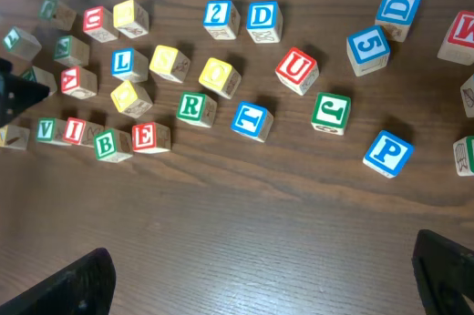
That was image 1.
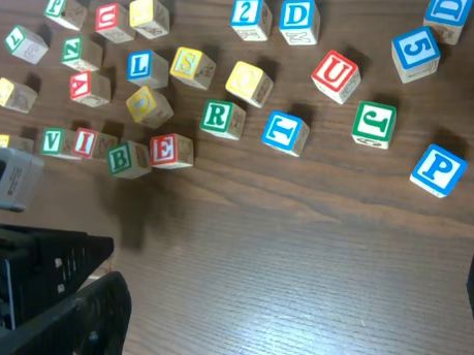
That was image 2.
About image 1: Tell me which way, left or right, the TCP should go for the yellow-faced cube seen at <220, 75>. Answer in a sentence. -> In the photo, the yellow-faced cube seen at <220, 75> is found to the left of the gripper.
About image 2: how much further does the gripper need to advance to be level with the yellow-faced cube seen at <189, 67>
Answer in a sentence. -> Along where the gripper points, the separation between its tips and the yellow-faced cube seen at <189, 67> is 10.7 inches.
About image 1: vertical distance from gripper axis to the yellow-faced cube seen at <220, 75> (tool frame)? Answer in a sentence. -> In the gripper frame, the yellow-faced cube seen at <220, 75>'s up/down displacement from the approach line is 0.8 inches up.
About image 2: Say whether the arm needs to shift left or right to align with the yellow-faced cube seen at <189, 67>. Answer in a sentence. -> With respect to the fingers, the yellow-faced cube seen at <189, 67> is located on the left.
